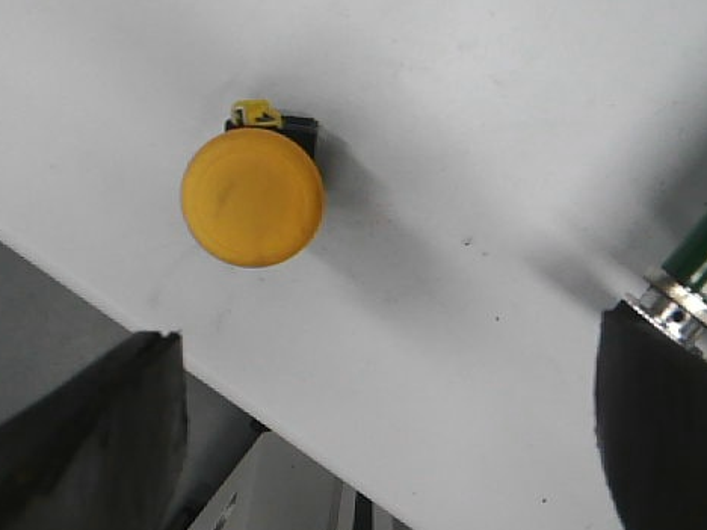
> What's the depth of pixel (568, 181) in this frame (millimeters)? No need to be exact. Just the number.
276
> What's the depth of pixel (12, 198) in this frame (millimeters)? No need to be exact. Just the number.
275
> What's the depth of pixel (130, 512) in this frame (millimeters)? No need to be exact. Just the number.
98
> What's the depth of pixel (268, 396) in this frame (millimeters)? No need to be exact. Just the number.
297
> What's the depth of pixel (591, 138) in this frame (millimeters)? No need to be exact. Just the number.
272
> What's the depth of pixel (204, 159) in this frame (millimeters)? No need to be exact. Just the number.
198
